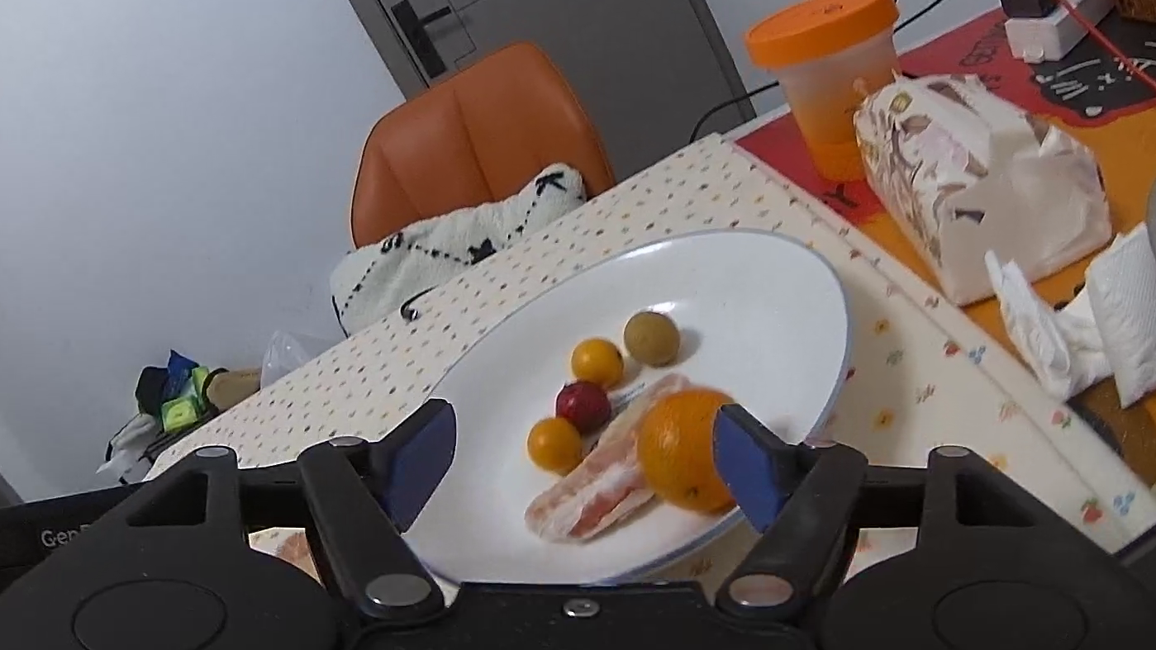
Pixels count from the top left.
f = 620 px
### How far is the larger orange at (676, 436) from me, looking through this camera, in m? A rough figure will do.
0.18m

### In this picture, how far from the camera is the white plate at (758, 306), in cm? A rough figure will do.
25cm

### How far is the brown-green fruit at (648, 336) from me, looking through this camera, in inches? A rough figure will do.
11in

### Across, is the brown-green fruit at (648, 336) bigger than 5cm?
No

